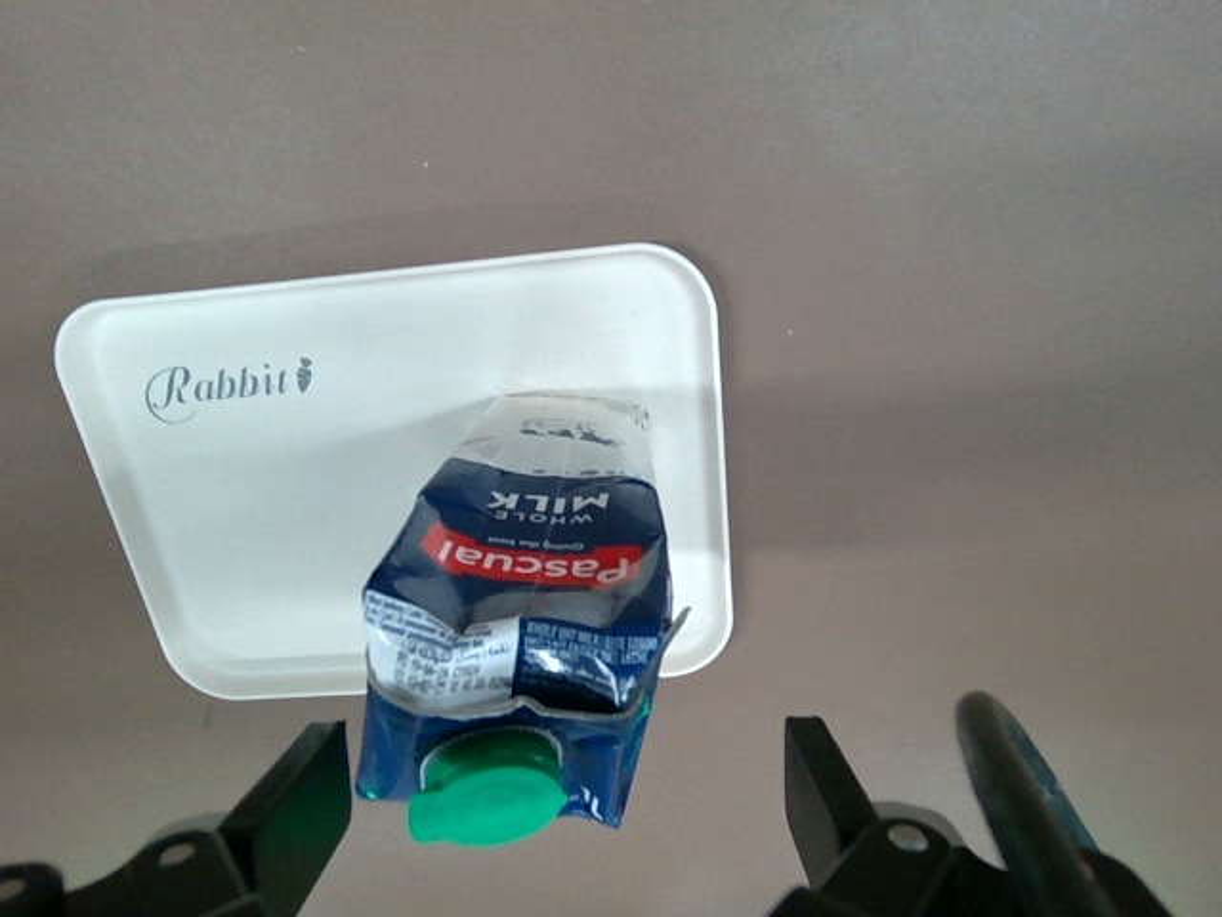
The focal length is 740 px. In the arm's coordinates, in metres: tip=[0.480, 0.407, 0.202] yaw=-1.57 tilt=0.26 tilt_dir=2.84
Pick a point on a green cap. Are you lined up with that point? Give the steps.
Green cap: pixel (493, 791)
Spot straight below the gripper: (567, 730)
Offset right in the image ≈ -0.014 m
Offset up in the image ≈ -0.007 m
Image right, in the arm's axes = (cos(yaw), sin(yaw)) = (cos(-1.57), sin(-1.57)) = (0.001, -1.000)
Image up, in the arm's axes = (-sin(yaw), cos(yaw)) = (1.000, 0.001)
Move = offset right × image right + offset up × image up = -0.014 × (0.001, -1.000) + (-0.007) × (1.000, 0.001) = (-0.007, 0.014) m
Goal = tip + move = (0.480, 0.407) + (-0.007, 0.014) = (0.473, 0.421) m
Distance to move = √((-0.007)² + 0.014²) = 0.016 m
Lined up (within 0.02 m)? 0.016 < 0.02, so yes
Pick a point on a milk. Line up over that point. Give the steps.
Milk: pixel (518, 614)
Spot straight below the gripper: (567, 730)
Offset right in the image ≈ -0.012 m
Offset up in the image ≈ 0.023 m
Image right, in the arm's axes = (cos(yaw), sin(yaw)) = (cos(-1.57), sin(-1.57)) = (0.001, -1.000)
Image up, in the arm's axes = (-sin(yaw), cos(yaw)) = (1.000, 0.001)
Move = offset right × image right + offset up × image up = -0.012 × (0.001, -1.000) + 0.023 × (1.000, 0.001) = (0.023, 0.012) m
Goal = tip + move = (0.480, 0.407) + (0.023, 0.012) = (0.503, 0.419) m
Distance to move = √(0.023² + 0.012²) = 0.026 m
Lined up to begin with (within 0.02 m)? 0.026 ≥ 0.02, so no
